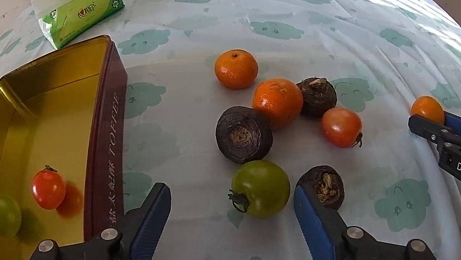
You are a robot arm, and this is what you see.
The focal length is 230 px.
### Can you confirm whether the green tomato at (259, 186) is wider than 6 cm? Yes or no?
No

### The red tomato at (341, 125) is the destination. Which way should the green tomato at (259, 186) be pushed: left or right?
Right

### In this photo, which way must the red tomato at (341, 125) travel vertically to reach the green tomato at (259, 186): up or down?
Down

